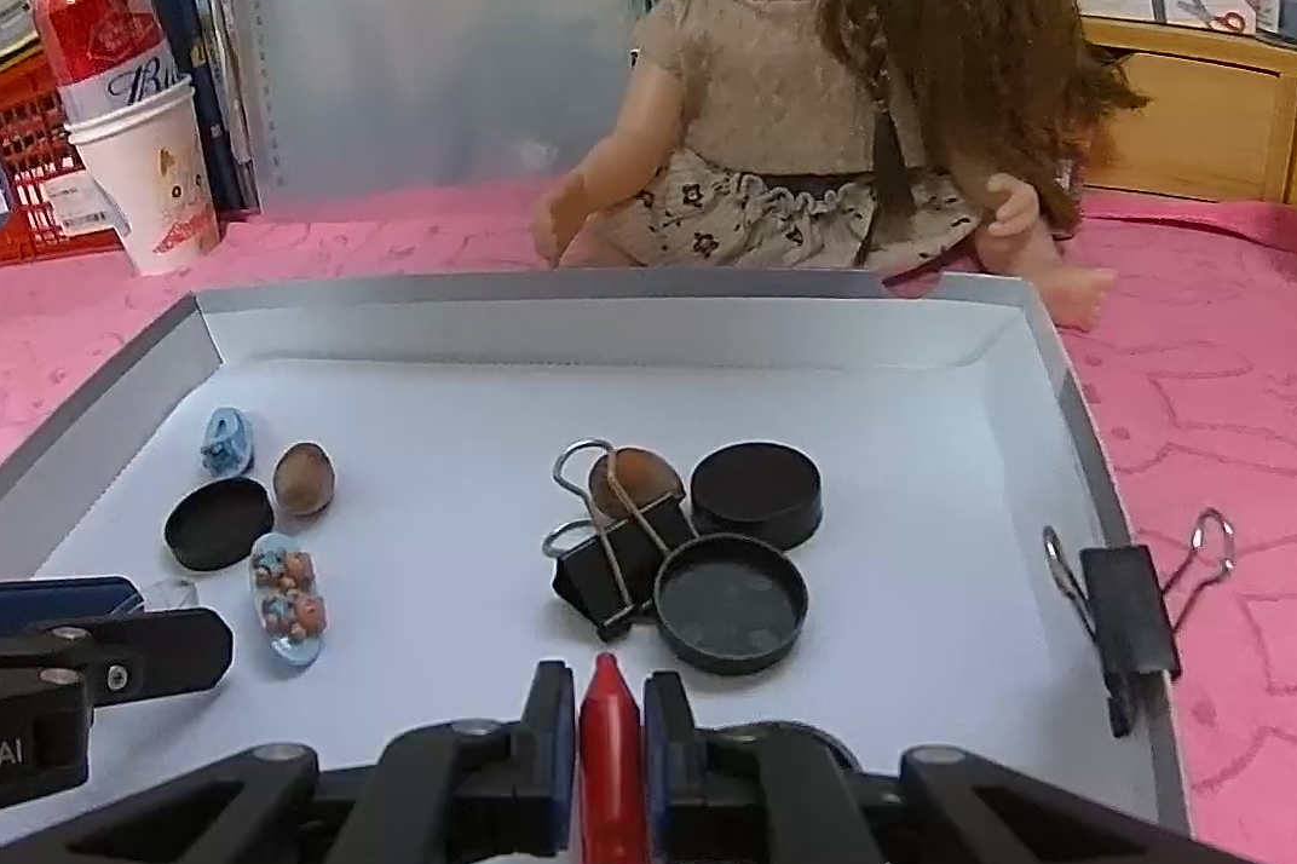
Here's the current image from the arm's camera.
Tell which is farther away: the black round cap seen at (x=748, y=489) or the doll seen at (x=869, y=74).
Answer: The doll is farther.
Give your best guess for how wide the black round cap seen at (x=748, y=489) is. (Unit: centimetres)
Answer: Something like 3.4 cm.
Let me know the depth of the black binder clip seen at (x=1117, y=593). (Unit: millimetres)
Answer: Maybe 149 mm.
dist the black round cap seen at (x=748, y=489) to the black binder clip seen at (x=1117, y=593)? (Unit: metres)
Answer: Roughly 0.096 m in a straight line.
